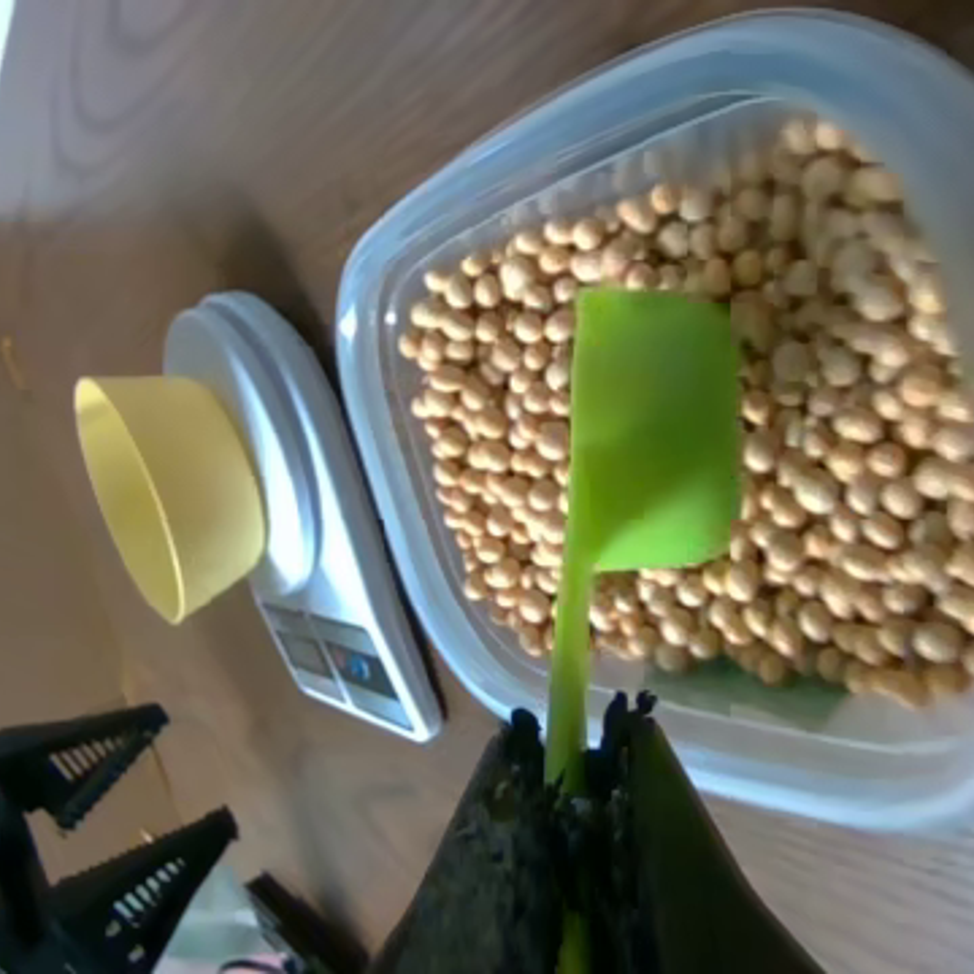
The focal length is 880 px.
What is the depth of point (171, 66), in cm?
42.3
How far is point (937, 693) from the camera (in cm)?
13.3
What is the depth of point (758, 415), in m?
0.154
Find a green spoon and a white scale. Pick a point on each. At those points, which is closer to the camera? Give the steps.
Green spoon: pixel (620, 512), depth ≈ 11.7 cm
White scale: pixel (326, 591), depth ≈ 41.2 cm
Comparison: 11.7 < 41.2
Answer: green spoon
